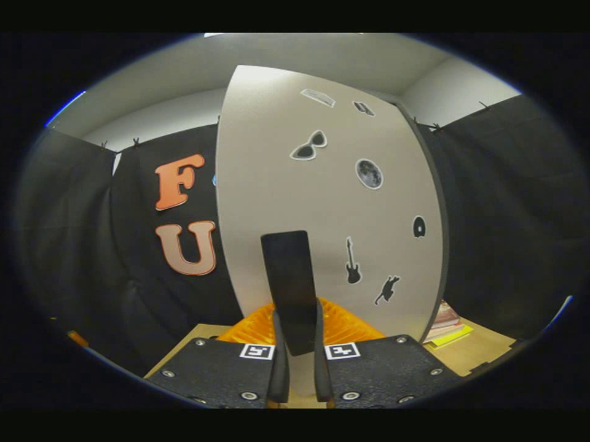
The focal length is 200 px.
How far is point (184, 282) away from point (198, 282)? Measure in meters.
0.082 meters
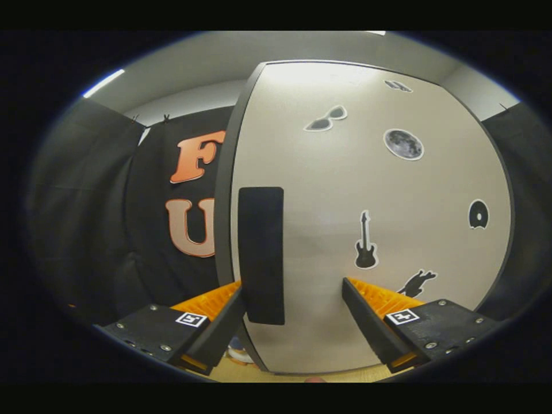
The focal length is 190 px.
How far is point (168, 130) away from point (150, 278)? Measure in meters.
0.967 meters
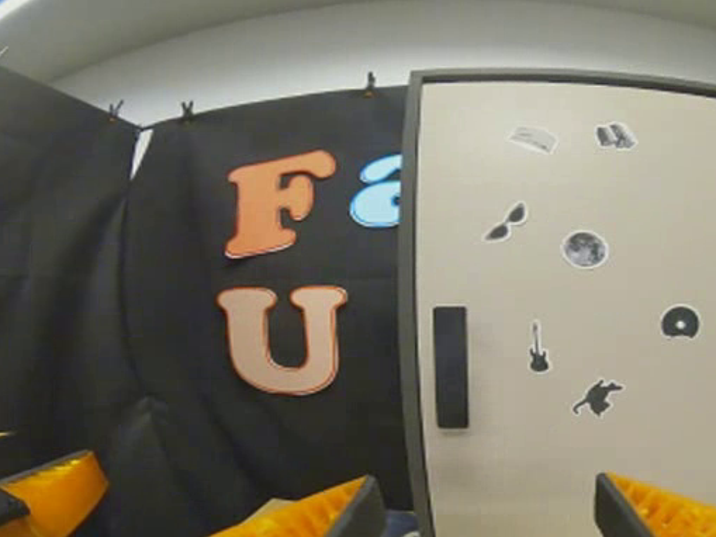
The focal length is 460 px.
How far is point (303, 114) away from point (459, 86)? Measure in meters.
0.812 meters
